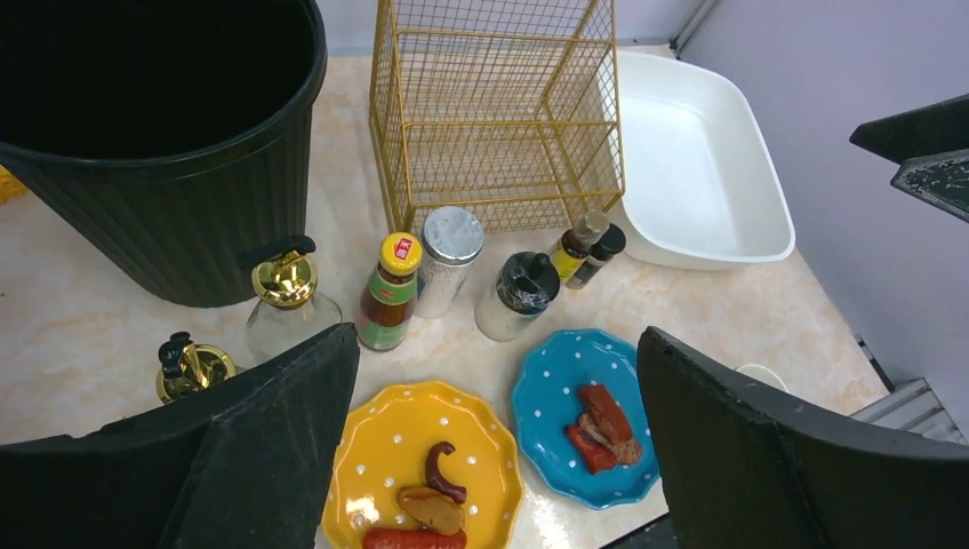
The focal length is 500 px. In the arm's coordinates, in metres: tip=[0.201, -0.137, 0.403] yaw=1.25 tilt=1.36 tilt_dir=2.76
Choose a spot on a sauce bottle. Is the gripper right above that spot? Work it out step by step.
Sauce bottle: at (389, 296)
Spot straight below the gripper: (386, 473)
Error right in the image ≈ -0.021 m
Error up in the image ≈ 0.127 m
Image right, in the arm's axes = (cos(yaw), sin(yaw)) = (cos(1.25), sin(1.25)) = (0.315, 0.949)
Image up, in the arm's axes = (-sin(yaw), cos(yaw)) = (-0.949, 0.315)
Move = error right × image right + error up × image up = -0.021 × (0.315, 0.949) + 0.127 × (-0.949, 0.315) = (-0.127, 0.020) m
New position = tip + move = (0.201, -0.137) + (-0.127, 0.020) = (0.074, -0.117) m
Length of the move = √((-0.127)² + 0.020²) = 0.129 m
Lined up (within 0.02 m)? 0.129 ≥ 0.02, so no
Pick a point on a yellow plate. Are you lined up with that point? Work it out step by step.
Yellow plate: at (418, 414)
Spot straight below the gripper: (386, 473)
Error right in the image ≈ 0.028 m
Error up in the image ≈ 0.059 m
Image right, in the arm's axes = (cos(yaw), sin(yaw)) = (cos(1.25), sin(1.25)) = (0.315, 0.949)
Image up, in the arm's axes = (-sin(yaw), cos(yaw)) = (-0.949, 0.315)
Move = error right × image right + error up × image up = 0.028 × (0.315, 0.949) + 0.059 × (-0.949, 0.315) = (-0.047, 0.045) m
New position = tip + move = (0.201, -0.137) + (-0.047, 0.045) = (0.154, -0.092) m
Length of the move = √((-0.047)² + 0.045²) = 0.065 m
Lined up (within 0.02 m)? 0.065 ≥ 0.02, so no
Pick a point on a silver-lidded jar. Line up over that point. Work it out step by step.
Silver-lidded jar: at (453, 233)
Spot straight below the gripper: (386, 473)
Error right in the image ≈ 0.029 m
Error up in the image ≈ 0.191 m
Image right, in the arm's axes = (cos(yaw), sin(yaw)) = (cos(1.25), sin(1.25)) = (0.315, 0.949)
Image up, in the arm's axes = (-sin(yaw), cos(yaw)) = (-0.949, 0.315)
Move = error right × image right + error up × image up = 0.029 × (0.315, 0.949) + 0.191 × (-0.949, 0.315) = (-0.172, 0.088) m
New position = tip + move = (0.201, -0.137) + (-0.172, 0.088) = (0.029, -0.049) m
Length of the move = √((-0.172)² + 0.088²) = 0.193 m
Lined up to begin with (within 0.02 m)? 0.193 ≥ 0.02, so no
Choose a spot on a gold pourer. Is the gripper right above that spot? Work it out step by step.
Gold pourer: at (197, 365)
Spot straight below the gripper: (386, 473)
Error right in the image ≈ -0.111 m
Error up in the image ≈ 0.016 m
Image right, in the arm's axes = (cos(yaw), sin(yaw)) = (cos(1.25), sin(1.25)) = (0.315, 0.949)
Image up, in the arm's axes = (-sin(yaw), cos(yaw)) = (-0.949, 0.315)
Move = error right × image right + error up × image up = -0.111 × (0.315, 0.949) + 0.016 × (-0.949, 0.315) = (-0.050, -0.100) m
New position = tip + move = (0.201, -0.137) + (-0.050, -0.100) = (0.151, -0.237) m
Length of the move = √((-0.050)² + (-0.100)²) = 0.112 m
Lined up (within 0.02 m)? 0.112 ≥ 0.02, so no
